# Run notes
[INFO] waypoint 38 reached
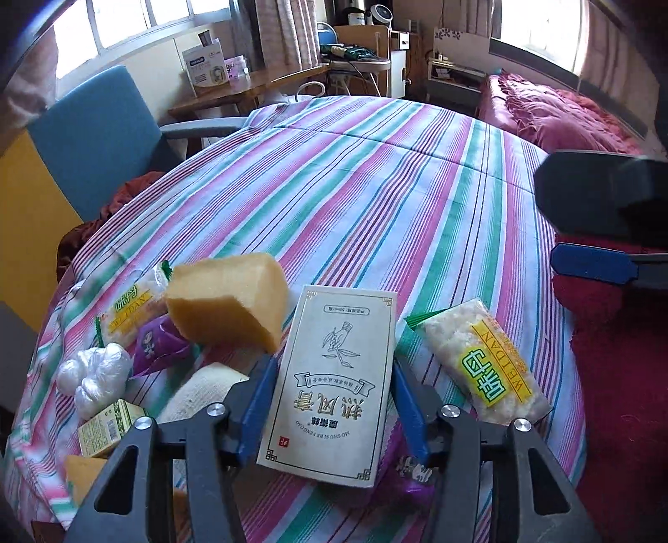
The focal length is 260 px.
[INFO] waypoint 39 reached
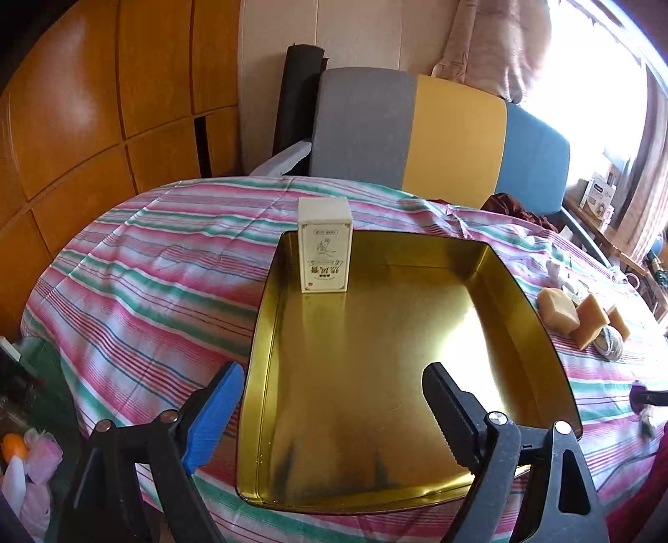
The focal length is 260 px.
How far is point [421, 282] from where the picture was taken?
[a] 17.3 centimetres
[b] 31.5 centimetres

b

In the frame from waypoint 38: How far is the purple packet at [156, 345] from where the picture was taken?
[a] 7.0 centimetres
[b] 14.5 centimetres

b

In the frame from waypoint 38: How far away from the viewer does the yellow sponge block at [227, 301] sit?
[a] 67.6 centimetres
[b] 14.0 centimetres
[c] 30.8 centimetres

b

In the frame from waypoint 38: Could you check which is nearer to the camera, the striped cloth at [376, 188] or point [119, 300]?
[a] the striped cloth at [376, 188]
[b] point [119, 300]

b

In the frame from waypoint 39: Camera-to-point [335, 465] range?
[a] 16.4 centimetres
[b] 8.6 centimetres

a

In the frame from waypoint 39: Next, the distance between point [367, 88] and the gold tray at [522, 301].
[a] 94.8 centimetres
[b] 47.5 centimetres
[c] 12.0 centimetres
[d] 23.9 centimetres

a

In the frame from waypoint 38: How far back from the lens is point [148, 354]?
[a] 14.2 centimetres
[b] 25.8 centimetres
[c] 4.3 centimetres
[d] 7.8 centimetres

a

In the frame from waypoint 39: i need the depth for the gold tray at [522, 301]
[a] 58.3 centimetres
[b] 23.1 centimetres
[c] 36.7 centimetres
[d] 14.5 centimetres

b

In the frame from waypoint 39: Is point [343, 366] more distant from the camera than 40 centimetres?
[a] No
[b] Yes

a

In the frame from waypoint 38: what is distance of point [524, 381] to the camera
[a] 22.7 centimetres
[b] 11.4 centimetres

b

